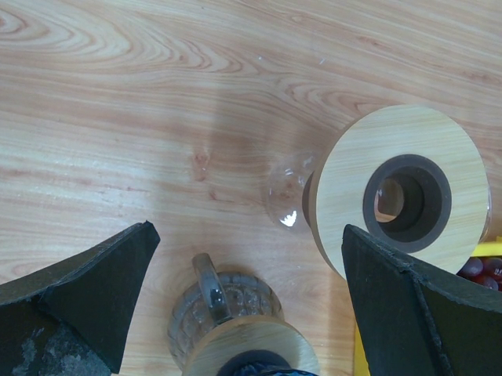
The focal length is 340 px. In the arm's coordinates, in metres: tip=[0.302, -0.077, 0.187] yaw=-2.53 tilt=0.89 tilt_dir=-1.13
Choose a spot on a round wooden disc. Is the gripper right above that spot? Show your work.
Round wooden disc: at (249, 333)
Where the gripper would land: (206, 205)
Offset right in the picture ≈ 0.020 m
Offset up in the picture ≈ -0.080 m
Picture right, in the arm's axes = (cos(yaw), sin(yaw)) = (cos(-2.53), sin(-2.53)) = (-0.819, -0.574)
Picture up, in the arm's axes = (-sin(yaw), cos(yaw)) = (0.574, -0.819)
Move = offset right × picture right + offset up × picture up = 0.020 × (-0.819, -0.574) + (-0.080) × (0.574, -0.819) = (-0.062, 0.054) m
New position = tip + move = (0.302, -0.077) + (-0.062, 0.054) = (0.240, -0.023) m
Distance to move = √((-0.062)² + 0.054²) = 0.082 m
Lined up (within 0.02 m)? 0.082 ≥ 0.02, so no
